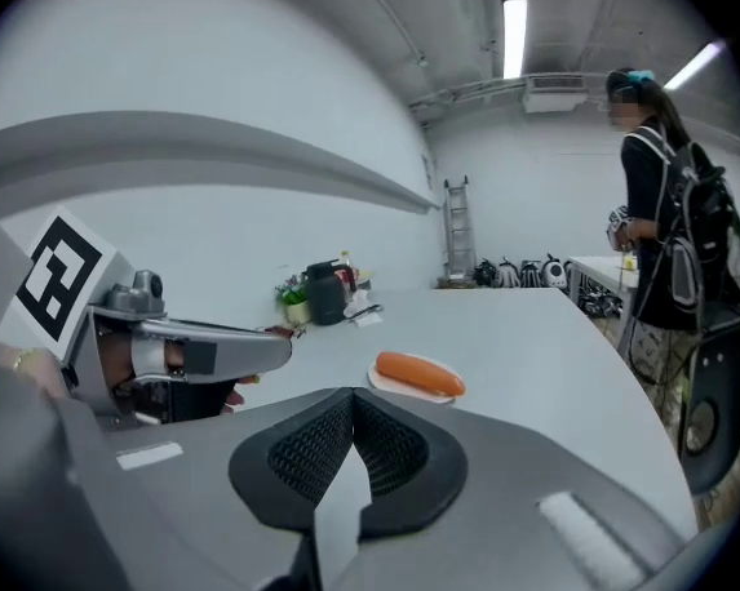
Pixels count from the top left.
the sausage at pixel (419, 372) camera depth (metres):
0.312
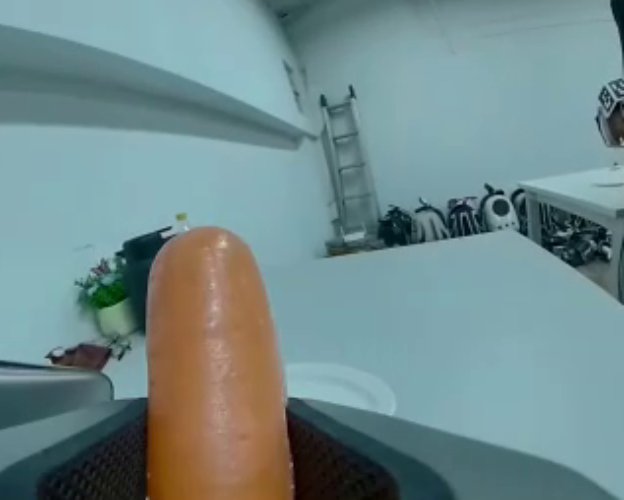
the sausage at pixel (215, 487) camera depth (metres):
0.067
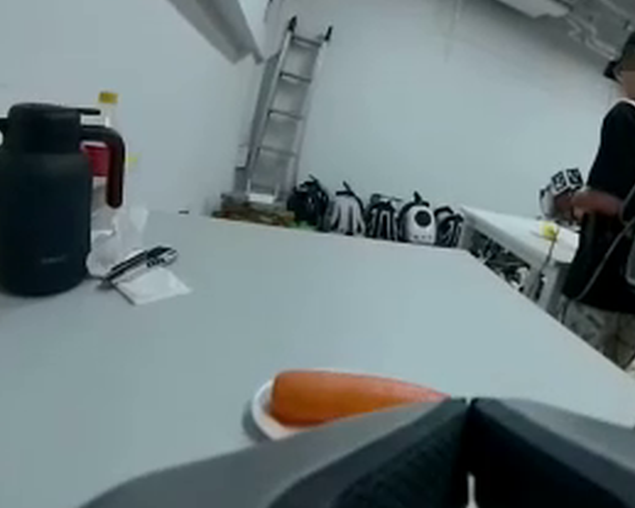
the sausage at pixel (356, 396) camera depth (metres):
0.316
